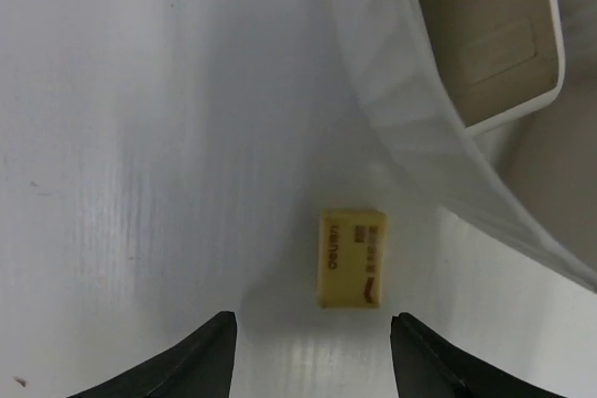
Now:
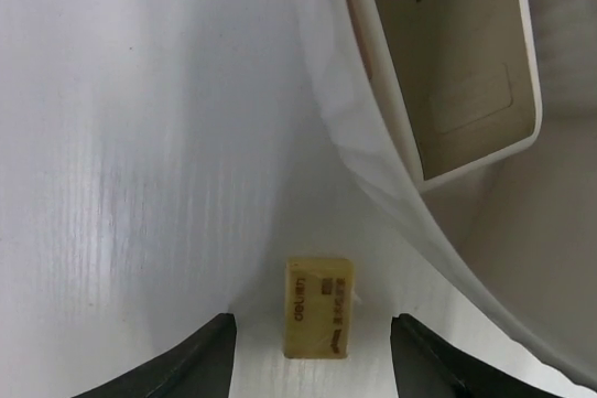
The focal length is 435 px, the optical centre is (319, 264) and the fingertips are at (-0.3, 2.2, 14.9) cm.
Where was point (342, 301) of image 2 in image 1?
[374, 249]
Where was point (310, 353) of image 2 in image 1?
[343, 302]
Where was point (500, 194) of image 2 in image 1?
[527, 148]
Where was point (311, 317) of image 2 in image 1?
[344, 265]
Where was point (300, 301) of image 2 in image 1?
[333, 249]
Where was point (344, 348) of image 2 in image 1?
[376, 298]
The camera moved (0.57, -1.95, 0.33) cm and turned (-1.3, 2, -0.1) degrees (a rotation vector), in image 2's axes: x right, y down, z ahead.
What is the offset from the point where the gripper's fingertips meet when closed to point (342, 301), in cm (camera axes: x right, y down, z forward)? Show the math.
Same point in image 1: (374, 249)
Lens distortion: small
With the camera's turn undone = (374, 249) rotated by (1.3, -2, 0.1) degrees = (359, 239)
Parallax in y = 239 - 301 = -62 px
Pixels from centre = 239 - 264 = -25 px
Depth = (focal length * move down - pixels from centre * move ahead) / parallax = (435 * (-1.95) - (-25) * 0.33) / (-62) = (-848.25 - (-8.25)) / (-62) = -840 / (-62) = 13.5 cm
Right of the camera = (x - centre x) * depth / focal length = (342 - 319) * 13.5 / 435 = 0.7 cm
Down from the camera = (y - centre y) * depth / focal length = (301 - 264) * 13.5 / 435 = 1.1 cm
Offset = (right, down, depth) - fingertips = (0.7, 1.1, 13.5) - (-0.3, 2.2, 14.9) = (1.0, -1.1, -1.4) cm
Between the fingers? maybe
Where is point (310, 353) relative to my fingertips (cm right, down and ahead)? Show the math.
Same point in image 1: (343, 302)
Lens distortion: small
With the camera's turn undone = (343, 302) rotated by (1.3, -2, 0.1) degrees = (328, 292)
Parallax in y = 292 - 353 = -61 px
Pixels from centre = 292 - 264 = 28 px
Depth = (focal length * move down - pixels from centre * move ahead) / parallax = (435 * (-1.95) - 28 * 0.33) / (-61) = (-848.25 - 9.24) / (-61) = -857.49 / (-61) = 14.1 cm
Right of the camera = (x - centre x) * depth / focal length = (310 - 319) * 14.1 / 435 = -0.3 cm
Down from the camera = (y - centre y) * depth / focal length = (353 - 264) * 14.1 / 435 = 2.9 cm
Offset = (right, down, depth) - fingertips = (-0.3, 2.9, 14.1) - (-0.3, 2.2, 14.9) = (0.0, 0.7, -0.8) cm
Between the fingers? yes
